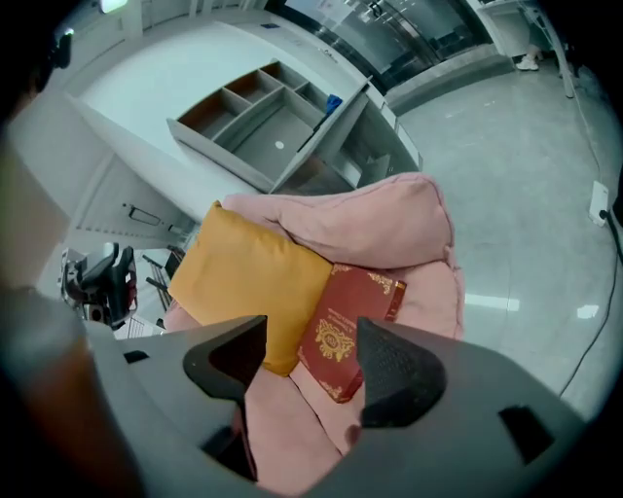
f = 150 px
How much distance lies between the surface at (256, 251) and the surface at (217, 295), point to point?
0.158 m
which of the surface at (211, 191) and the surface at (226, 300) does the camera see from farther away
the surface at (211, 191)
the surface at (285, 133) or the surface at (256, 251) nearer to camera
the surface at (256, 251)
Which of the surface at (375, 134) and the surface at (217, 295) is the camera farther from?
the surface at (375, 134)
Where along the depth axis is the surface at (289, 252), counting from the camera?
0.391 m
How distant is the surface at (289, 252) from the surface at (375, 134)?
0.884 m
